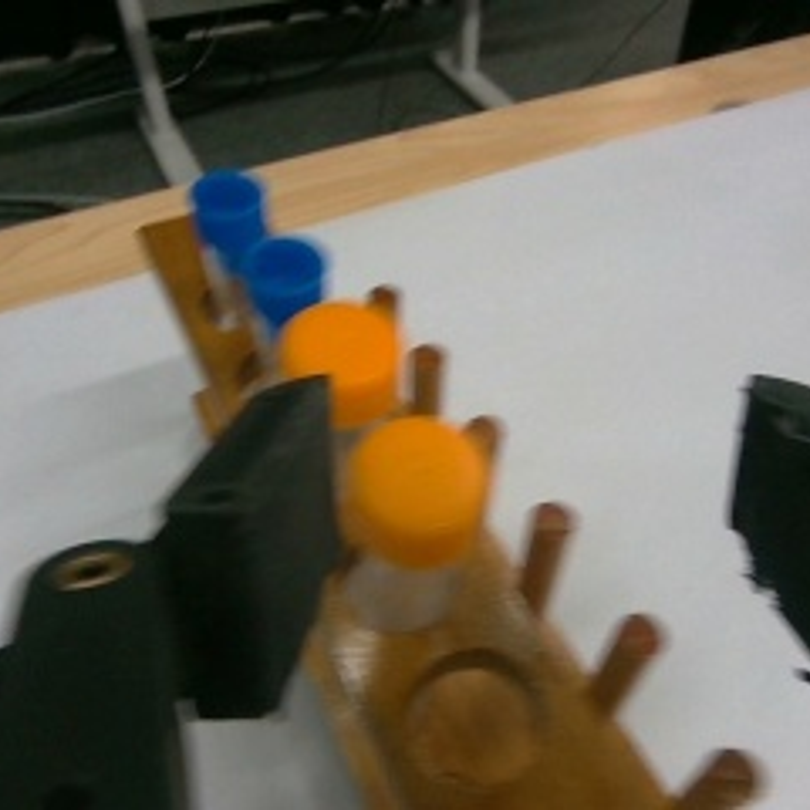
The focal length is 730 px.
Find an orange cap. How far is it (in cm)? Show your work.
Position in the image: (335, 339)
Opposite edges: (340, 302), (340, 426)
Size in pixels = 426 - 302 = 124 px
Physical size ≈ 2.2 cm
Distance from the camera = focal length · physical size / size in pixels = 730 · 2.2 / 124 = 13.0 cm
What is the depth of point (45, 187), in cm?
145.7
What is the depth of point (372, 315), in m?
0.128
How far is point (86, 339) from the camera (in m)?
0.297
